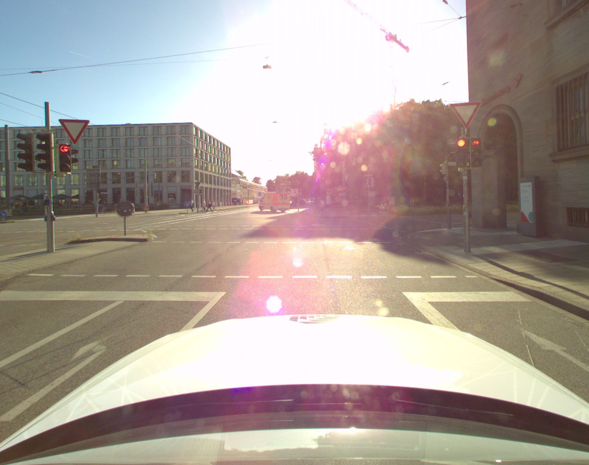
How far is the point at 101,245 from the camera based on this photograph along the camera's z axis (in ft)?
35.7

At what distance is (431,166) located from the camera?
42152mm

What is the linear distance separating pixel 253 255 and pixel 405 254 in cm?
431

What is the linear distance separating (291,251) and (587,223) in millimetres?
8329

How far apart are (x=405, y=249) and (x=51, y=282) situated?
350 inches

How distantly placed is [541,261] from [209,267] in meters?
7.51

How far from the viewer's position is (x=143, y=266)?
25.0ft

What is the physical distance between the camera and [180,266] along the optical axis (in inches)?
298

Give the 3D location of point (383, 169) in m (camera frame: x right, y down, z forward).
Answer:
(12.56, -8.73, 41.66)

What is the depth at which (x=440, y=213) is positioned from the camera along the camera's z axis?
2339 cm

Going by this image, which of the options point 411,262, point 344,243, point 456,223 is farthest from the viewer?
point 456,223

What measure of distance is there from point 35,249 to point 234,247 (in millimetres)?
6878

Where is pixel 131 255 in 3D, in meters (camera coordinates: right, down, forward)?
(-4.62, 0.62, 9.14)

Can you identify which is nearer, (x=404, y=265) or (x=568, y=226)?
(x=404, y=265)

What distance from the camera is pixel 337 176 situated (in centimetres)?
4723

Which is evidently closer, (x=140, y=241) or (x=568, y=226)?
(x=568, y=226)

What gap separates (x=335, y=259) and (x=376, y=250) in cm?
191

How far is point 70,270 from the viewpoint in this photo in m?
7.43

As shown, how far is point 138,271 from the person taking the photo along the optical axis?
707cm

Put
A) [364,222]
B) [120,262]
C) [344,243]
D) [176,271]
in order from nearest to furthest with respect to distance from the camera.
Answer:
[176,271] → [120,262] → [344,243] → [364,222]

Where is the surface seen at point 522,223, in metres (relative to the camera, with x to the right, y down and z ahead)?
(7.77, -0.30, 10.02)

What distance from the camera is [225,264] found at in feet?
25.3

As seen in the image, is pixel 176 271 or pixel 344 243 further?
pixel 344 243
